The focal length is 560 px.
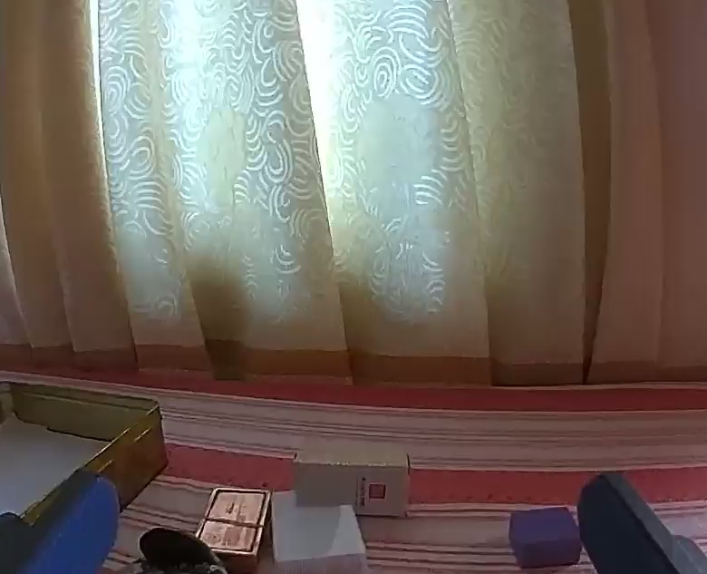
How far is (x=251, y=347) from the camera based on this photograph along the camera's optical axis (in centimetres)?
62.1

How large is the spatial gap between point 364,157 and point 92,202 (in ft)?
1.03

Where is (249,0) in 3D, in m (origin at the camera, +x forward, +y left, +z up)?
(0.508, 0.104, 0.293)

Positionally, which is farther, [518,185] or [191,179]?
[191,179]

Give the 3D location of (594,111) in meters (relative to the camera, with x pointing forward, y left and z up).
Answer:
(0.502, -0.240, 0.177)

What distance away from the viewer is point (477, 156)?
568mm

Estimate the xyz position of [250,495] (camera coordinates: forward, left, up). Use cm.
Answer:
(35.5, 7.0, -14.1)

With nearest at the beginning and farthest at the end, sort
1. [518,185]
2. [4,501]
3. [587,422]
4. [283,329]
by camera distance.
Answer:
[4,501] → [587,422] → [518,185] → [283,329]

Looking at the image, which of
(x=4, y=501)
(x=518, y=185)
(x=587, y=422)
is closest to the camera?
(x=4, y=501)

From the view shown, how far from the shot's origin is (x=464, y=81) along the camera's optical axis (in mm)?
541

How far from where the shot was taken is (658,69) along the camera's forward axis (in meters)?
0.48

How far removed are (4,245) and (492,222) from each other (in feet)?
1.94

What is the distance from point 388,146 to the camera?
54.3 centimetres

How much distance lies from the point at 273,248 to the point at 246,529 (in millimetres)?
319

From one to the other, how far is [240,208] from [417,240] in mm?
190

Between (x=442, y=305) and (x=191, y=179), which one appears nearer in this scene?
(x=442, y=305)

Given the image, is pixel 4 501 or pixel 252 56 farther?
pixel 252 56

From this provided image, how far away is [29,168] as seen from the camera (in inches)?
23.01

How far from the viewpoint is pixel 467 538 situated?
1.075 ft

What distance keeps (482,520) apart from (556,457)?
0.12 m

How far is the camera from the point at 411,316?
58.1cm

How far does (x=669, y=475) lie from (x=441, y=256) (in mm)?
302

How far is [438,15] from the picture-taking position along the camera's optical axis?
19.50 inches
